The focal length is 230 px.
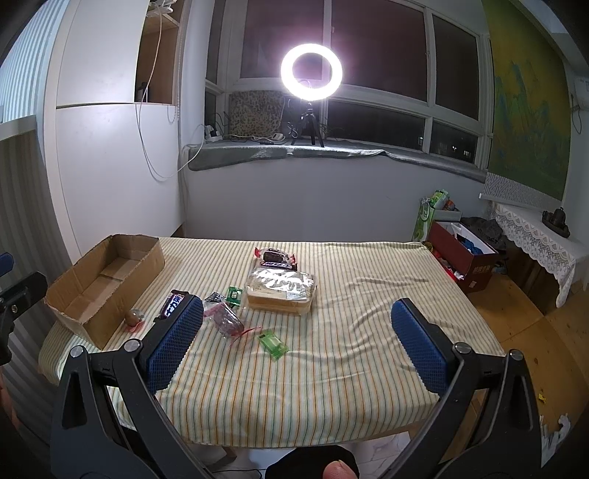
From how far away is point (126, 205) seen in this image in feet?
1.676

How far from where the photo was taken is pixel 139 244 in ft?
1.349

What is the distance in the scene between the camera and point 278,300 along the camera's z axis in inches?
12.96

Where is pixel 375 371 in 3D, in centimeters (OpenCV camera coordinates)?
(10.2, 17.7, 23.8)

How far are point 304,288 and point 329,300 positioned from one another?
2.12 inches

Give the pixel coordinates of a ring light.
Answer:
[312, 72]

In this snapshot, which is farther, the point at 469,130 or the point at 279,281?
the point at 469,130

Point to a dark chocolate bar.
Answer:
(173,301)

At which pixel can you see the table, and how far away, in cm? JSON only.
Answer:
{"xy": [368, 313], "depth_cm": 33.4}

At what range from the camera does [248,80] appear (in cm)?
127.4

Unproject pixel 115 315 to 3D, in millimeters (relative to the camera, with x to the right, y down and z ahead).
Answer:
(-281, 128, 253)

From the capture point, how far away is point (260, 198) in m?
0.915

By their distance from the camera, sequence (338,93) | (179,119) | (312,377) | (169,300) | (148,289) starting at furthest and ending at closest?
(338,93) > (179,119) > (148,289) > (169,300) > (312,377)

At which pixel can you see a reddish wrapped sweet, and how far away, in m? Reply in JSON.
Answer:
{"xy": [228, 322], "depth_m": 0.282}

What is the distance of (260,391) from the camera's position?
0.214 metres

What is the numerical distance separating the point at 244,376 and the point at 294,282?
0.172 metres

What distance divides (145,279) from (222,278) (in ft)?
0.498

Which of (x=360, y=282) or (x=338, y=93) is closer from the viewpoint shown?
(x=360, y=282)

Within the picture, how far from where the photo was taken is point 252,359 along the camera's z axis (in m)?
0.256

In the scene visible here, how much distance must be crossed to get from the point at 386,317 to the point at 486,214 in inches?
45.36

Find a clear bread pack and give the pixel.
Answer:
(281,289)

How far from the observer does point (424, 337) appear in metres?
0.070

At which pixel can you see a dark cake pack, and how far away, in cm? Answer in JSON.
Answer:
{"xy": [274, 254], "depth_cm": 44.3}
